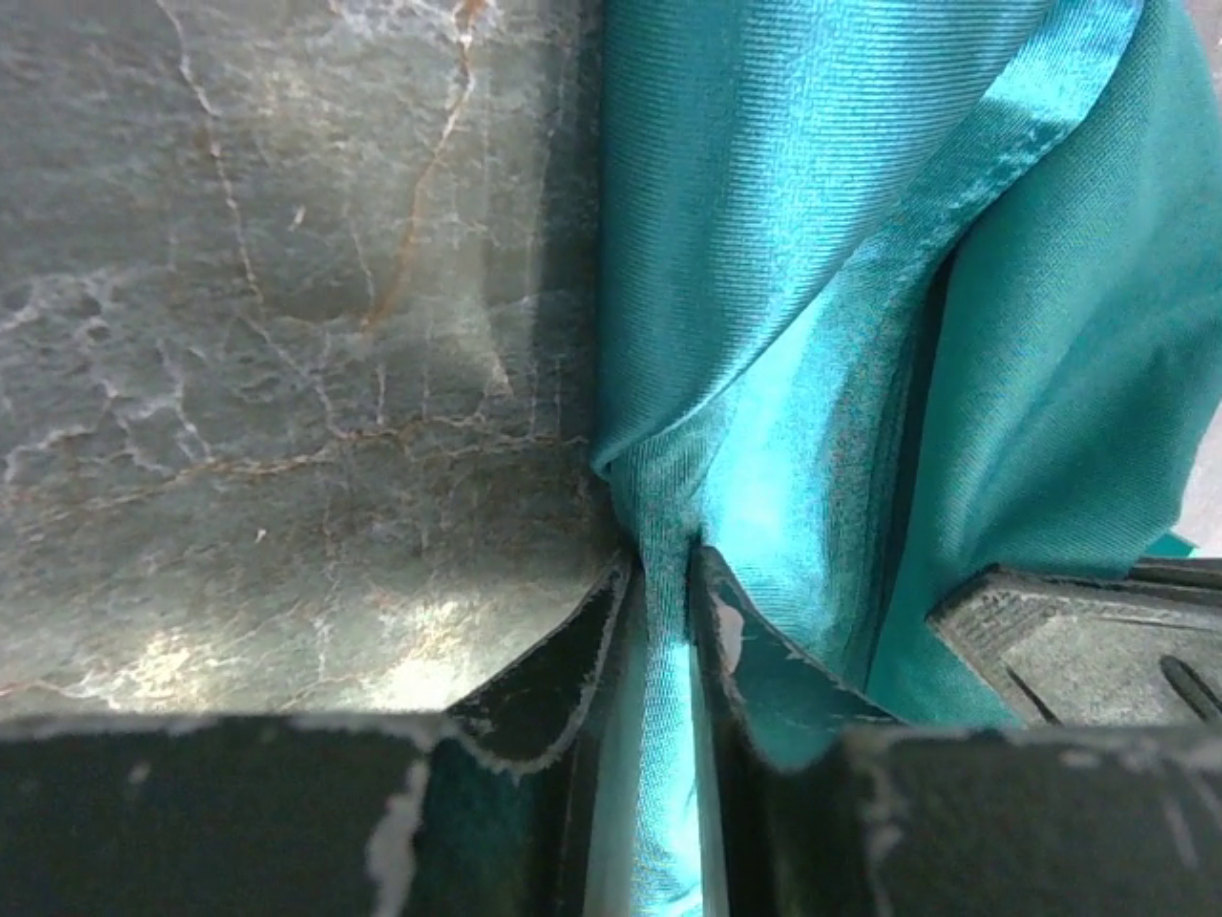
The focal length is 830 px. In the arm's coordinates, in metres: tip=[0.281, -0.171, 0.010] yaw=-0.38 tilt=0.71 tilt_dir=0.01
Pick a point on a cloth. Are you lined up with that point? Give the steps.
Cloth: pixel (932, 287)
Going straight down, the gripper lands at: (646, 550)
Gap right in the image ≈ 0.052 m
Gap up in the image ≈ 0.042 m
Image right, in the arm's axes = (cos(yaw), sin(yaw)) = (cos(-0.38), sin(-0.38)) = (0.929, -0.371)
Image up, in the arm's axes = (-sin(yaw), cos(yaw)) = (0.371, 0.929)
Move = gap right × image right + gap up × image up = 0.052 × (0.929, -0.371) + 0.042 × (0.371, 0.929) = (0.064, 0.020) m
Target = tip + move = (0.281, -0.171) + (0.064, 0.020) = (0.345, -0.151) m
Distance to move = √(0.064² + 0.020²) = 0.067 m
Lined up (within 0.02 m)? 0.067 ≥ 0.02, so no
